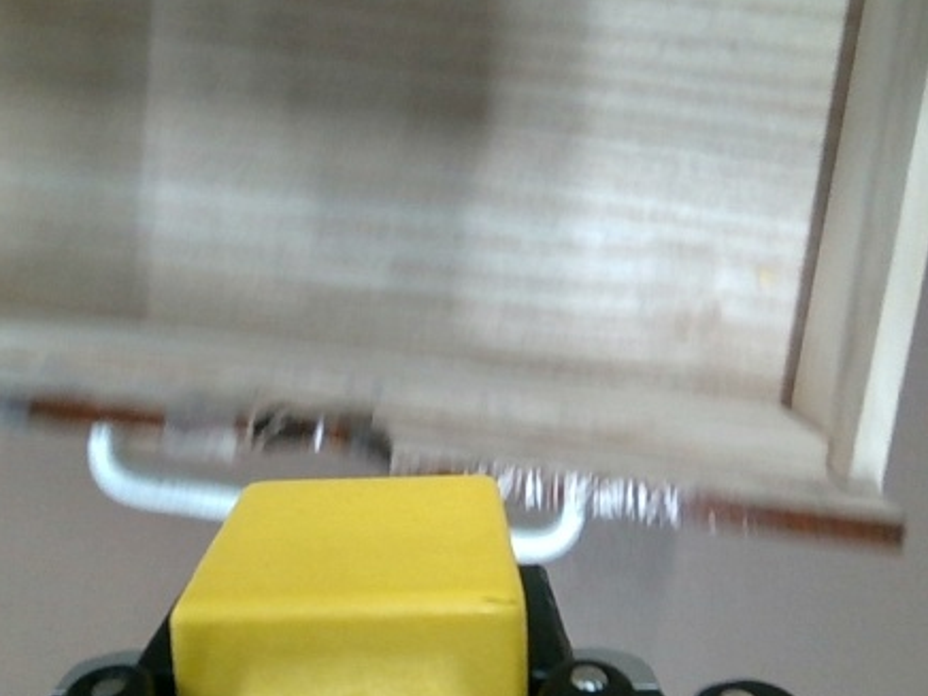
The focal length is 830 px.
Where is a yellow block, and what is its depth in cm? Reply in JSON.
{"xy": [350, 650], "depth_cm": 11.9}
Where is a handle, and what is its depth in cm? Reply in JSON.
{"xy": [143, 486], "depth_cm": 27.9}
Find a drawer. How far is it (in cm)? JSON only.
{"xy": [569, 213], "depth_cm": 28.5}
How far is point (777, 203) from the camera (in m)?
0.276
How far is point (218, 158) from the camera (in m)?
0.295
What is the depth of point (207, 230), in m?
0.298
